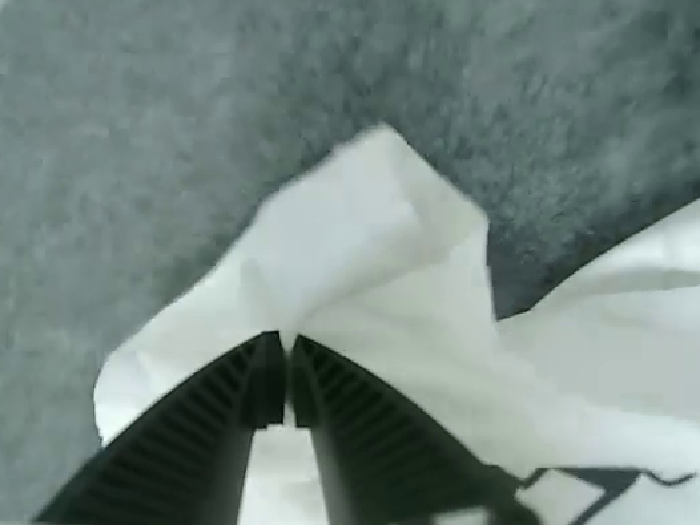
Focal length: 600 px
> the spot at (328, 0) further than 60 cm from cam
No.
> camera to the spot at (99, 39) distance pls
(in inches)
Somewhere near 10.5 in.
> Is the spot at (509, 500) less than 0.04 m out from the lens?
No.
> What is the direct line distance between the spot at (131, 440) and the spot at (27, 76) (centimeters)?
Approximately 24.2 cm.
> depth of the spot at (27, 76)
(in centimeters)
It's roughly 27.3 cm from the lens.
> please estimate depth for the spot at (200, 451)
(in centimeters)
Maybe 9.6 cm.
